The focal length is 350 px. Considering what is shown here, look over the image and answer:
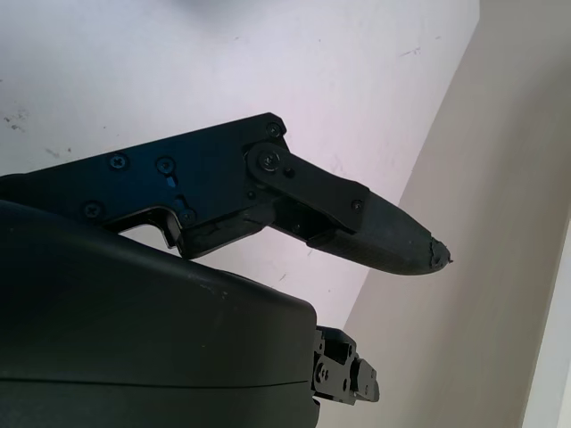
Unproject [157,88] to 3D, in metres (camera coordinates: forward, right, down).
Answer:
(0.224, -0.087, -0.081)

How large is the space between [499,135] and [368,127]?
24.7 cm

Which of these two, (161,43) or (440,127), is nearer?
(161,43)

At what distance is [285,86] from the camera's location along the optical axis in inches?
12.30

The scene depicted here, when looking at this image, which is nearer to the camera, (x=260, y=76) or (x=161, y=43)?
(x=161, y=43)

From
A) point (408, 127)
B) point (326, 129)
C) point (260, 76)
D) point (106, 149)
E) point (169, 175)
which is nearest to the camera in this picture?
point (169, 175)

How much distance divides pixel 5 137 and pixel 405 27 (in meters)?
0.45

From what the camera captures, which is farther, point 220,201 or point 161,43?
point 161,43

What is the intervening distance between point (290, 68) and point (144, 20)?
0.443 feet

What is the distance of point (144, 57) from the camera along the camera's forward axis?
0.21m

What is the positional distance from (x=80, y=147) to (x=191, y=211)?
0.530 ft

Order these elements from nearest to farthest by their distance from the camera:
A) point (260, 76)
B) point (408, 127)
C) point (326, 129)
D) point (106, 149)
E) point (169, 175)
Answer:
point (169, 175), point (106, 149), point (260, 76), point (326, 129), point (408, 127)

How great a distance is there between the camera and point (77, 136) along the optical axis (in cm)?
19.4

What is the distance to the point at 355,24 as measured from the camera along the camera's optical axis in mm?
372

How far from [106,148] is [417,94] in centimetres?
45.1

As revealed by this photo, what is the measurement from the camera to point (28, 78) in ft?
0.57

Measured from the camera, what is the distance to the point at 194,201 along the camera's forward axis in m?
0.07

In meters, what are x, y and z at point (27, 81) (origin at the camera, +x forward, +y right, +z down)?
(0.174, -0.133, -0.067)

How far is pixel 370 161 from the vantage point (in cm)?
44.8

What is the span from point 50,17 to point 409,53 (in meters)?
0.42

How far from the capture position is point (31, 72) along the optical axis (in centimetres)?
17.4

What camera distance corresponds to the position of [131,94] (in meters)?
0.21

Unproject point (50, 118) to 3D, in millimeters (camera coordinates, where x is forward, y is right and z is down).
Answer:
(183, -128, -51)
